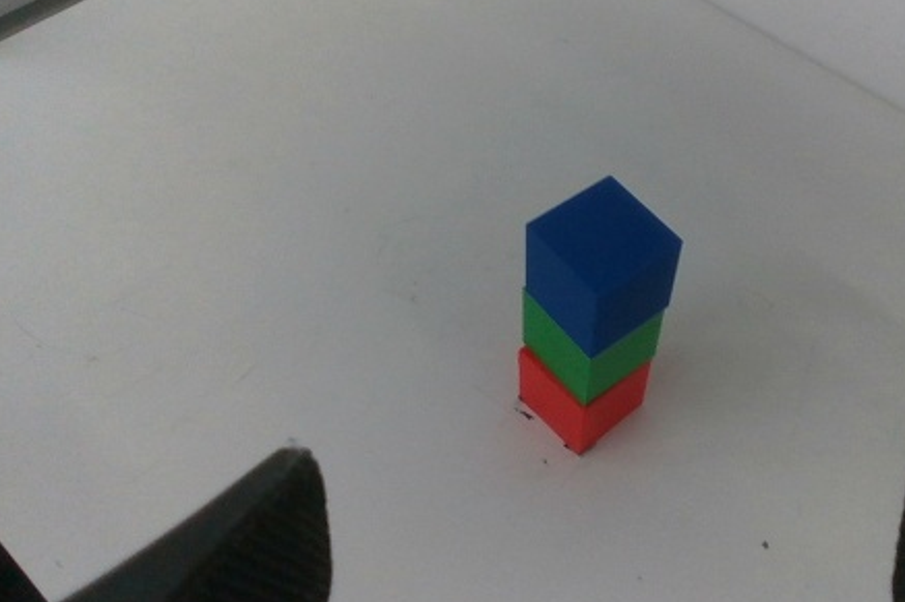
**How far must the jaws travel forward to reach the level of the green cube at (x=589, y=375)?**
Approximately 30 centimeters.

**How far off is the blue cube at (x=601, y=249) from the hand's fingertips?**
I'd put it at 28 centimeters.

